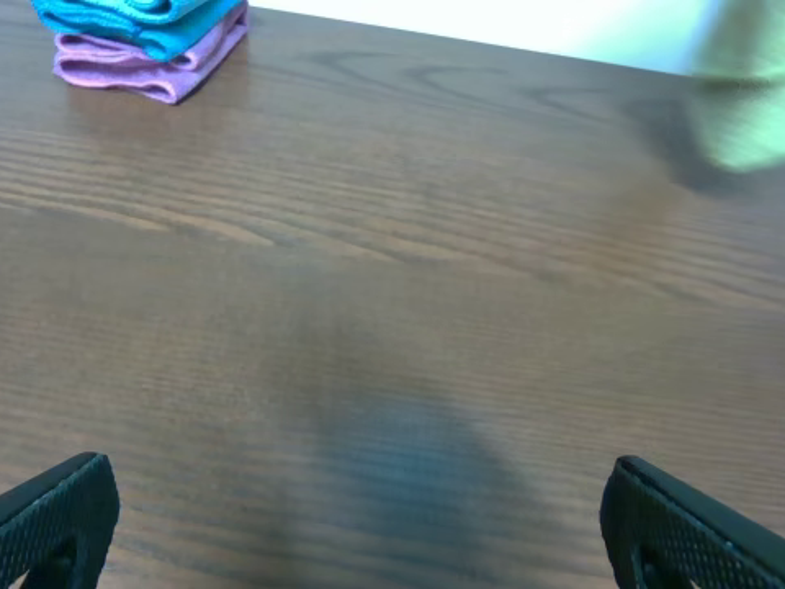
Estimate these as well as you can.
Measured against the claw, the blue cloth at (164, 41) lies left.
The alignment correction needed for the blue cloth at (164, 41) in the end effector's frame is 0.135 meters left and 0.070 meters up.
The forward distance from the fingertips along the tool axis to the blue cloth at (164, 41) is 0.344 meters.
